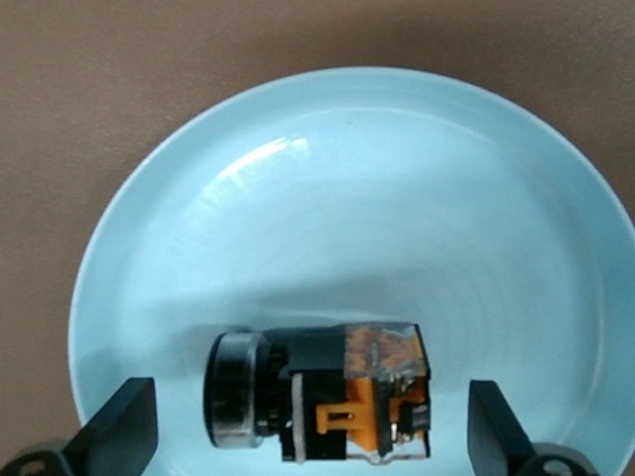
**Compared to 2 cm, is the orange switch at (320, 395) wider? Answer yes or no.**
Yes

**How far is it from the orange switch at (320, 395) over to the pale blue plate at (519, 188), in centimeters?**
About 8.8 cm apart.

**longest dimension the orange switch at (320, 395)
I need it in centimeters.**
It's about 6.5 cm long.

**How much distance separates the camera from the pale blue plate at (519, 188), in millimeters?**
167 mm.

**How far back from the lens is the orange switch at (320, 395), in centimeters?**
15.1 cm or so.

